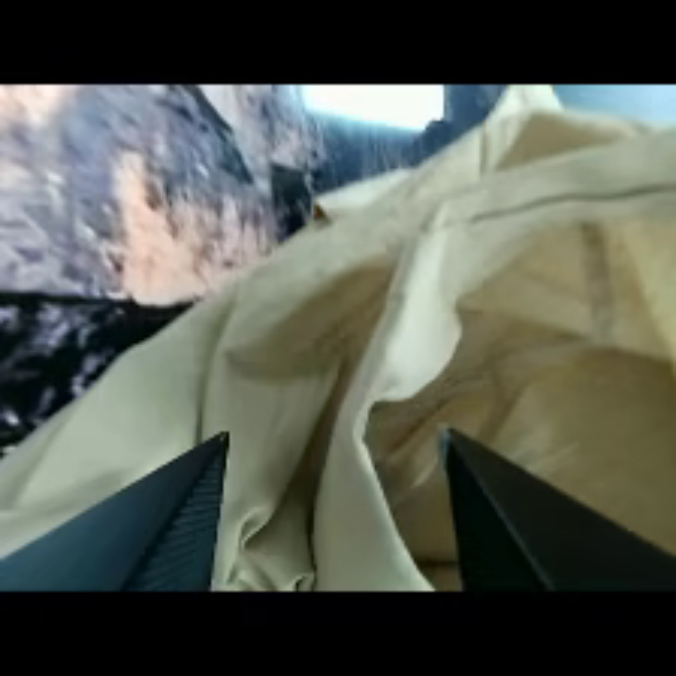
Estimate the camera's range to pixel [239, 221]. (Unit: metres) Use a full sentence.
From the lens, pixel [239, 221] is about 0.242 m away.

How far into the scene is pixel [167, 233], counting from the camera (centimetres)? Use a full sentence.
The estimated depth of pixel [167, 233] from the camera is 22.2 cm.

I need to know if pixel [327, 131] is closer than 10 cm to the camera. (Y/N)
N

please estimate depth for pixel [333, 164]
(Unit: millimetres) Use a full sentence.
Pixel [333, 164] has a depth from the camera of 274 mm.

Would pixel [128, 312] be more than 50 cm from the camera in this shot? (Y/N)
N

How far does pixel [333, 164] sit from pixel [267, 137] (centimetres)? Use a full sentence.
The distance of pixel [267, 137] from pixel [333, 164] is about 3.4 cm.

